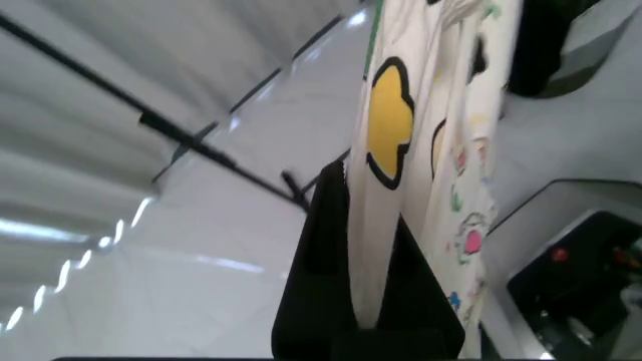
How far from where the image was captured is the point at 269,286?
1.244 meters

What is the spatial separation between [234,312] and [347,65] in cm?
113.6

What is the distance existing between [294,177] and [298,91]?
429mm

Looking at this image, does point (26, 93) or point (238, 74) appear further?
point (238, 74)

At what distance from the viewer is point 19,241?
4.595 ft

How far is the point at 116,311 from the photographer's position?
59.67 inches

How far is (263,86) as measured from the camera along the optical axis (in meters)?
1.586

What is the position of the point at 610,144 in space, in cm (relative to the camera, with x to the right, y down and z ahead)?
(85.3, -10.8, 93.7)

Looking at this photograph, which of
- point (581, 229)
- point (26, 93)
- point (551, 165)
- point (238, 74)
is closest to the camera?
point (581, 229)

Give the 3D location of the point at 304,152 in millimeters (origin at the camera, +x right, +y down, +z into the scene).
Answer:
(-58, -123, 1378)

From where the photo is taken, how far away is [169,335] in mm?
1354

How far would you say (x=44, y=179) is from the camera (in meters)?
1.299

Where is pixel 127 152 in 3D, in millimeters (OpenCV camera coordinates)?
(-904, -138, 1532)

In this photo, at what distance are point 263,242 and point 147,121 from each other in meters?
0.766

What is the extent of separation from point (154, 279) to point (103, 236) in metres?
0.401

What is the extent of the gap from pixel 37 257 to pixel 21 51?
985 millimetres

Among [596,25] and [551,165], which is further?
[551,165]

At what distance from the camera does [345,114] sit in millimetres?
1357

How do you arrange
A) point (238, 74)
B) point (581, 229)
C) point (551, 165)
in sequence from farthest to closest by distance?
point (238, 74)
point (551, 165)
point (581, 229)

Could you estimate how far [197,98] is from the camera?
146.1cm

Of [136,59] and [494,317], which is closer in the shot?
[494,317]

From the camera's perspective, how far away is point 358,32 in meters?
1.466

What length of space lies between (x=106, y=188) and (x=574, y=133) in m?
1.826
